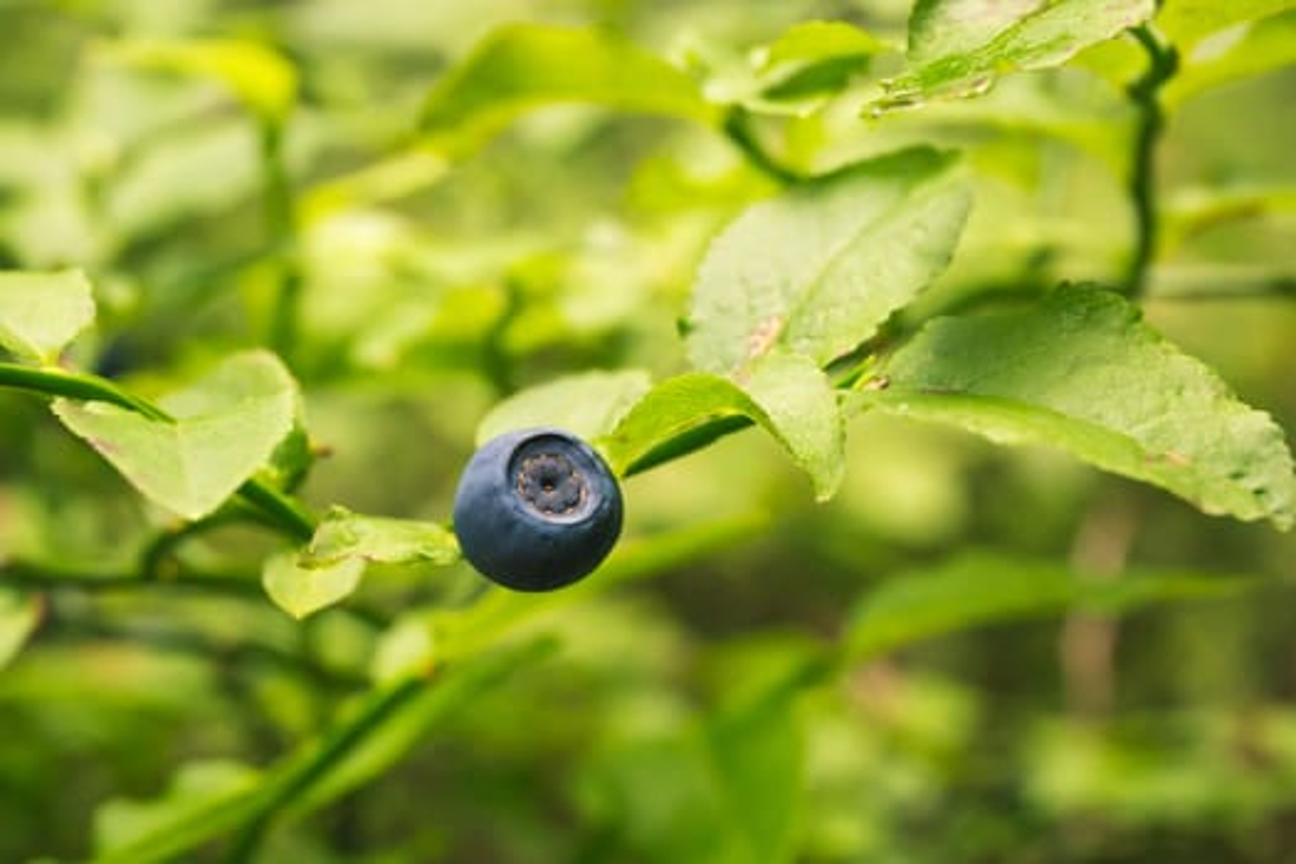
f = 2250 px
What distance is there between the broad green leaf at (1097,401) and the branch at (1146,154)? Tell me briefly.
Answer: ~3.6 cm
i need the depth for the branch at (1146,154)
Tell me briefly.
Answer: Roughly 13.0 cm from the viewpoint.
The broad green leaf at (1097,401) — depth? Tell me briefly.
Answer: Close to 9.9 cm.
What's the camera depth reading for the blueberry at (536,509)? Answer in a sentence.
Answer: It's about 9.8 cm away.
Need depth of the spot at pixel (872,262) from the camera. Answer in a sentence.
Answer: It's 10.8 cm away.
What's farther from the viewpoint: the spot at pixel (20,593) or the spot at pixel (169,102)? Answer in a sentence.
Answer: The more distant is the spot at pixel (169,102).
Please give distance of the blueberry at (536,509) from the spot at pixel (366,260). Tell me briefly.
Answer: Just about 6.6 cm.
Give the 3D distance separating the spot at pixel (872,262) and the spot at pixel (169,102). Tell me briefly.
Answer: roughly 9.6 cm
